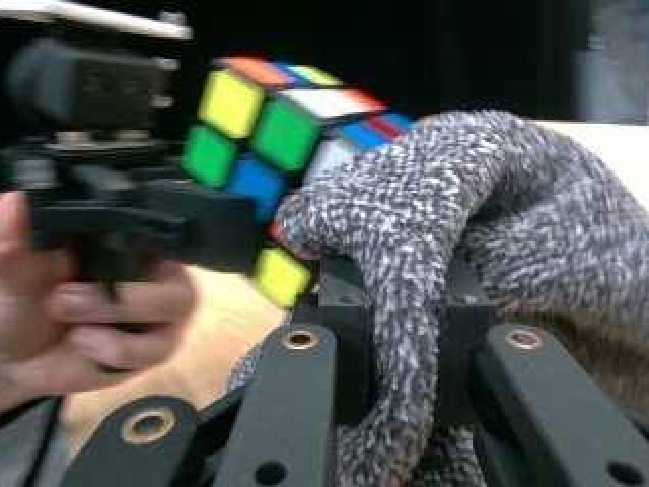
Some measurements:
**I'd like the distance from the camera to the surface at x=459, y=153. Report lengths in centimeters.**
8.8

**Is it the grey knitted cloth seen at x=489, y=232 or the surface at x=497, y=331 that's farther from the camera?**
grey knitted cloth seen at x=489, y=232

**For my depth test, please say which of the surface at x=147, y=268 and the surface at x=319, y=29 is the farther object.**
surface at x=319, y=29

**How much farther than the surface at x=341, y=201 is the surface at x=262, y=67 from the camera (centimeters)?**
5.3

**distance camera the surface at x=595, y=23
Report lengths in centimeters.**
125.6

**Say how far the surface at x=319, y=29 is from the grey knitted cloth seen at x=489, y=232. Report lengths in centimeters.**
128.3

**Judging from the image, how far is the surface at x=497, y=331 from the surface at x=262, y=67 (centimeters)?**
11.0

